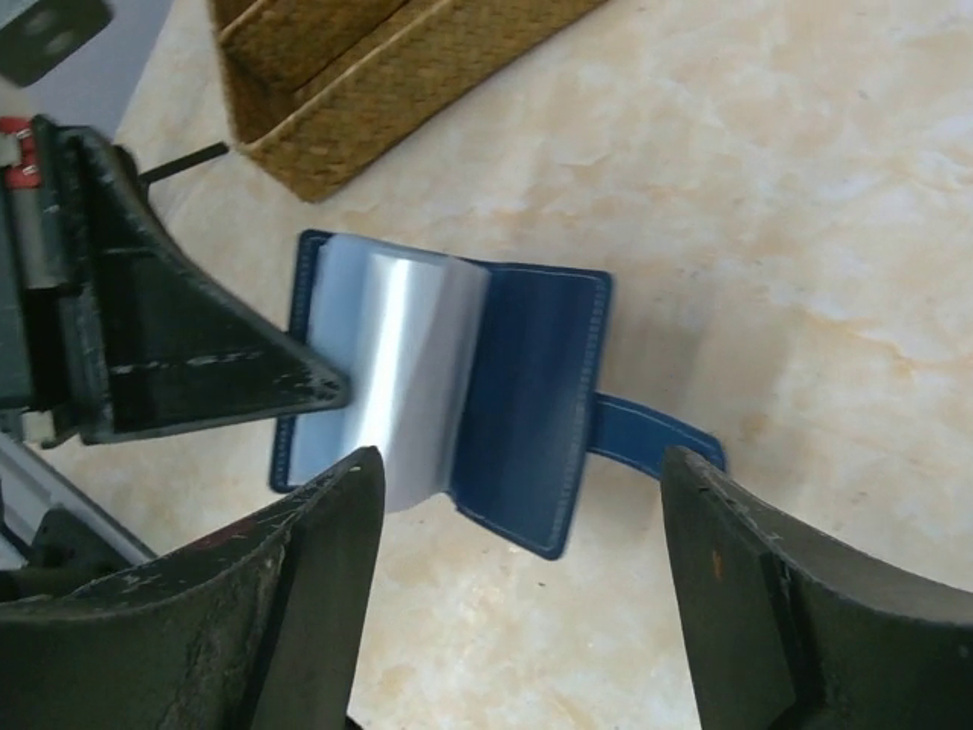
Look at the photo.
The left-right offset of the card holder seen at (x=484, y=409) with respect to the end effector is 1.8 cm to the left.
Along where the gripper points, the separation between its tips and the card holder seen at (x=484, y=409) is 7.4 cm.
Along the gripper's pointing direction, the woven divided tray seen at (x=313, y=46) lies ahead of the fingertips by 36.3 cm.
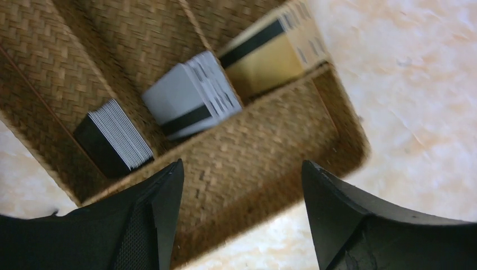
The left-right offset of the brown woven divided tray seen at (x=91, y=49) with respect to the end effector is 13.2 cm to the left.
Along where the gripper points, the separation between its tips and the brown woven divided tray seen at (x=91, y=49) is 11.1 cm.
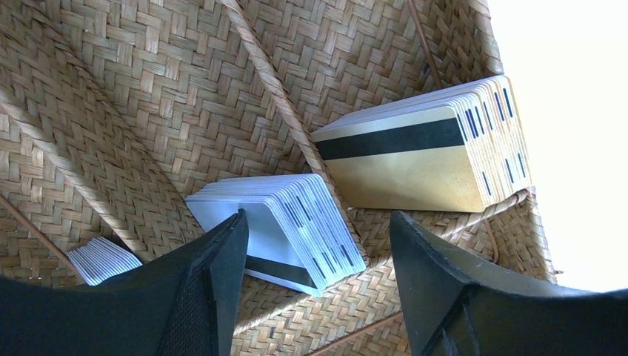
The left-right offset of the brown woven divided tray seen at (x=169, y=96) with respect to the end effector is 8.2 cm to the left.
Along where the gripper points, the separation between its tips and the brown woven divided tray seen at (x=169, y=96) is 6.5 cm.
